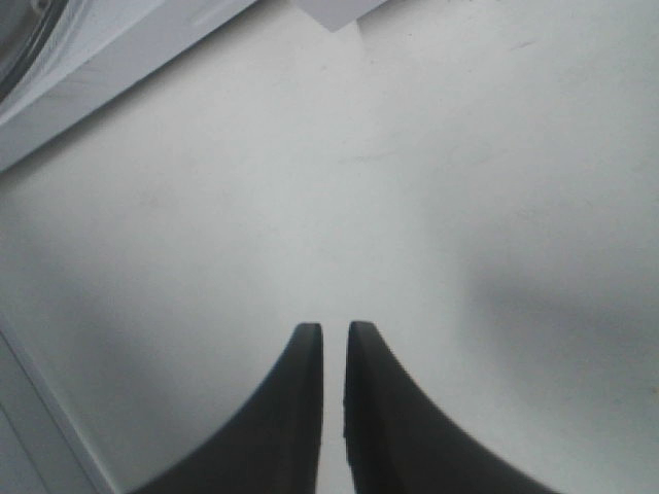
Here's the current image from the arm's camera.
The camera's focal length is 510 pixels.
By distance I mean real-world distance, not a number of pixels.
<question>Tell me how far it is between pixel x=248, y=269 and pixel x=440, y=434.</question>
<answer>They're about 0.167 meters apart.</answer>
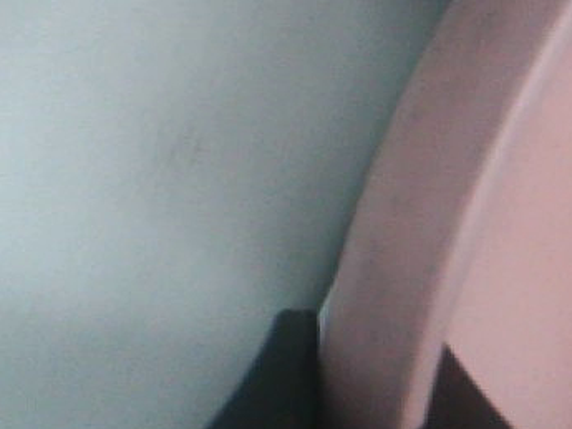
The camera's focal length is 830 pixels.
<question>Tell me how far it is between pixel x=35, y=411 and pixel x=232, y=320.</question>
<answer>They're about 0.057 meters apart.</answer>
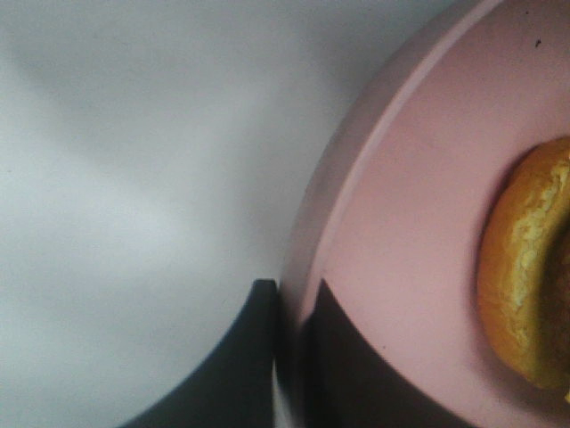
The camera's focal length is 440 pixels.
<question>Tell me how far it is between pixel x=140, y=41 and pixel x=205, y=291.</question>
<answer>They're about 0.117 meters apart.</answer>
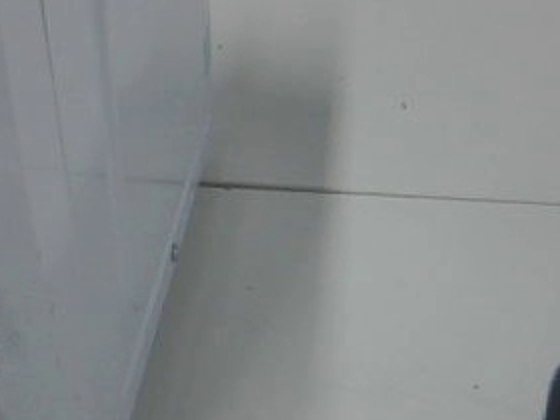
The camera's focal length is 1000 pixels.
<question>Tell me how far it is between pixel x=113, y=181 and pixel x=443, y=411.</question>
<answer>They're about 0.183 meters apart.</answer>
